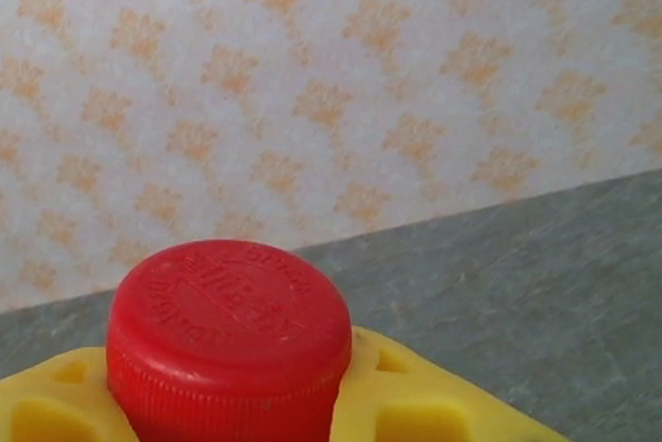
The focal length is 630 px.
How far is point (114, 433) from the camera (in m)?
0.07
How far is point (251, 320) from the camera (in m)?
0.08
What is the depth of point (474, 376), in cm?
48.2
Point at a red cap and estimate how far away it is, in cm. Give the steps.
Pixel: (227, 328)
Edges: (107, 339), (336, 396)
Size in pixels = sqrt((336 - 107)^2 + (396 - 339)^2) = 236 px
Real size: about 2.9 cm
Depth = focal length * real size / size in pixels = 630 * 2.9 / 236 = 7.7 cm
